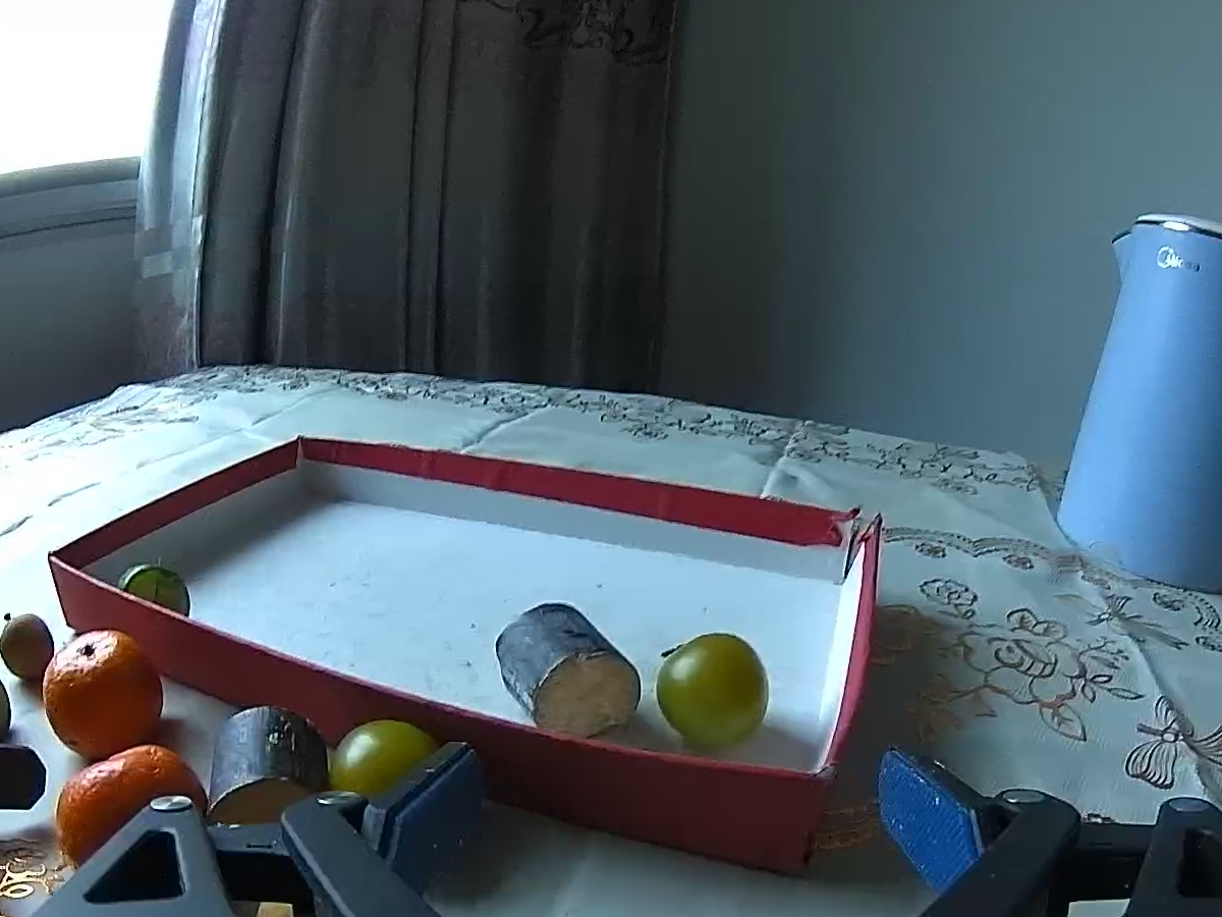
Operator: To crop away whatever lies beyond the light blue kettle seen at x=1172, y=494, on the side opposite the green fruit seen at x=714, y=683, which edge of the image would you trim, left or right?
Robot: Right
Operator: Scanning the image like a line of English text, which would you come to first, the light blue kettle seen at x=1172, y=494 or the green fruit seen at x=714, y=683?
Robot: The green fruit
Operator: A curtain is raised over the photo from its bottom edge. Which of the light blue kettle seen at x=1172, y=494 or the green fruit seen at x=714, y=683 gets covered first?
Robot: The green fruit
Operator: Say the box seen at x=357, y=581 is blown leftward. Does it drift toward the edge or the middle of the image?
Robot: The edge
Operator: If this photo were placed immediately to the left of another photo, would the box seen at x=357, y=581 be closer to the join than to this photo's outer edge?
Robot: No
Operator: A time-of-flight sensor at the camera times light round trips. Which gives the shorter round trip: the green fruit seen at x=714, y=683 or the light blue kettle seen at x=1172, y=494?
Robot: The green fruit
